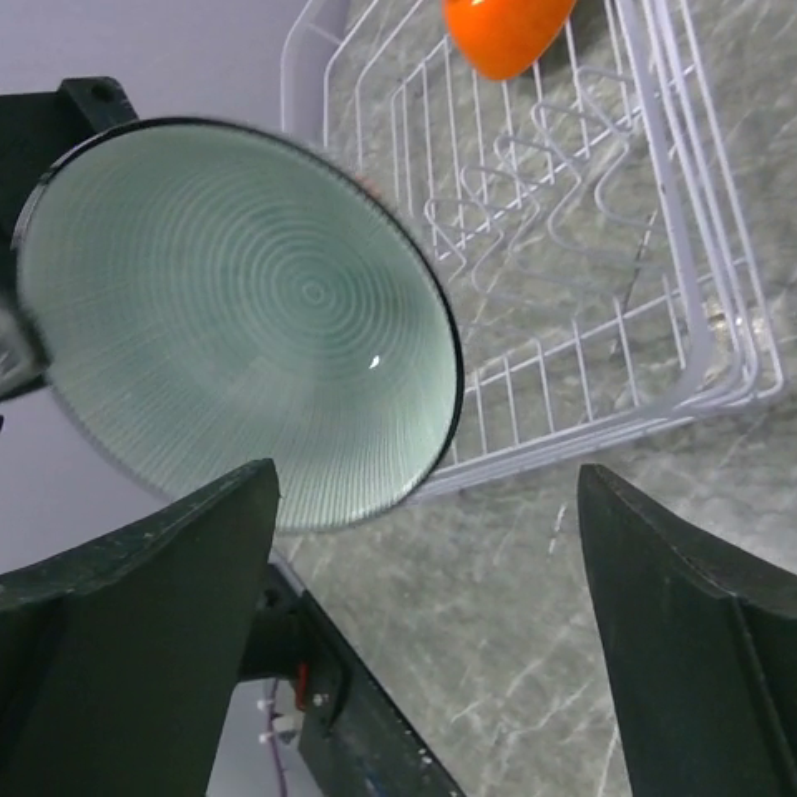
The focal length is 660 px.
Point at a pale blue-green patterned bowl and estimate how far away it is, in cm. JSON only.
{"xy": [233, 311], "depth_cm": 18.5}
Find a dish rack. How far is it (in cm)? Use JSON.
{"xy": [565, 191], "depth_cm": 42.4}
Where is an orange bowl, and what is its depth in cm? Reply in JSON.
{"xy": [503, 34], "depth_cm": 41.1}
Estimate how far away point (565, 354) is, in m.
0.408
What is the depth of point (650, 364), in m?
0.356
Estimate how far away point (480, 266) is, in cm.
48.4
